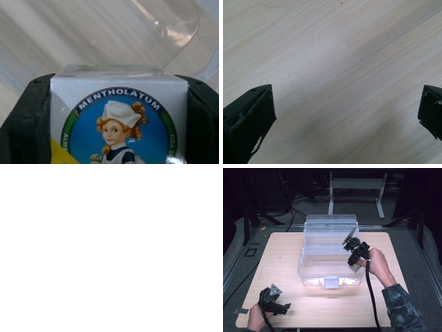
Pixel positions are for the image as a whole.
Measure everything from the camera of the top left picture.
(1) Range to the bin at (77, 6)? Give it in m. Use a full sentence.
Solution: The distance from the camera to the bin at (77, 6) is 0.268 metres.
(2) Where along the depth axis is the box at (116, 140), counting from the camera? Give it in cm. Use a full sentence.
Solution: The depth of the box at (116, 140) is 8.5 centimetres.
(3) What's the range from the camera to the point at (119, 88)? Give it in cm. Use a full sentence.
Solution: Seen from the camera, the point at (119, 88) lies at a depth of 8.4 centimetres.
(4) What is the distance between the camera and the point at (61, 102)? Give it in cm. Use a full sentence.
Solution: Along the camera's viewing axis, the point at (61, 102) is 8.3 centimetres out.
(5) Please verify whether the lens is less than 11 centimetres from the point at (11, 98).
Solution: no
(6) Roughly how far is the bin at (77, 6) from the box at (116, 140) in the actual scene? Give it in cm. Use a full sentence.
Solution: Between the bin at (77, 6) and the box at (116, 140), the distance is 20.9 centimetres.
